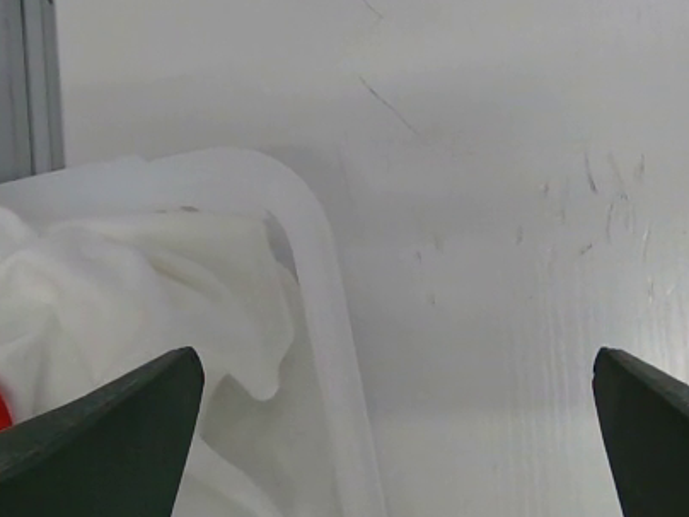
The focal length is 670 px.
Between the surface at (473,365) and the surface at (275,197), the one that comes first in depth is the surface at (275,197).
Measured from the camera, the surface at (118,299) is 21.0 centimetres away.
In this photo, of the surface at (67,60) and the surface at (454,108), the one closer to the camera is the surface at (454,108).
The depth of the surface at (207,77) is 33.9 centimetres.
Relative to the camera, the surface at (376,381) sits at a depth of 30.8 centimetres.
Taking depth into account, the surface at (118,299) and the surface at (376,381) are 13.7 centimetres apart.
